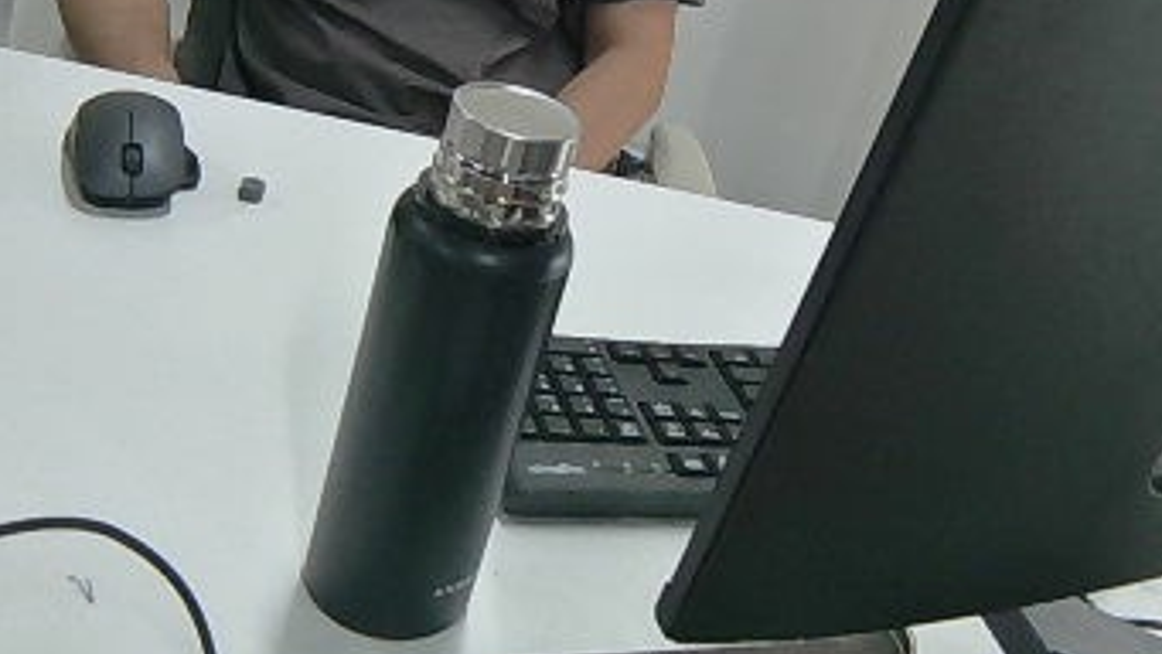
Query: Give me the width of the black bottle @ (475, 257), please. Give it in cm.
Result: The black bottle @ (475, 257): about 6.6 centimeters.
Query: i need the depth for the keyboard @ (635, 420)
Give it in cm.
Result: Looks like 79.2 centimeters.
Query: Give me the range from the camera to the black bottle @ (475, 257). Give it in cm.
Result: The black bottle @ (475, 257) sits about 56.8 centimeters away.
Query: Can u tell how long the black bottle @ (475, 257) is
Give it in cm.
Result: Looks like 22.8 centimeters.
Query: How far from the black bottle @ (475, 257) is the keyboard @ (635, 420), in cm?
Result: They're about 24.5 centimeters apart.
